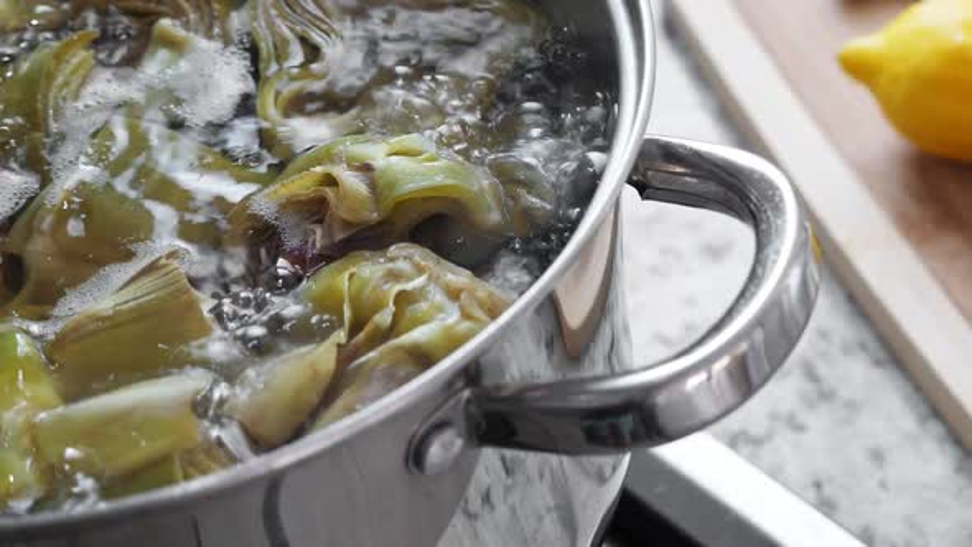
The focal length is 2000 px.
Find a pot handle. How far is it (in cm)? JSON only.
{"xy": [687, 371], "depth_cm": 44.8}
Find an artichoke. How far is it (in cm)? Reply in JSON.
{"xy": [368, 195], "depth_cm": 51.4}
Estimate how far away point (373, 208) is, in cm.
51.3
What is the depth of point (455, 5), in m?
0.60
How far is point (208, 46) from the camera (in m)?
0.59
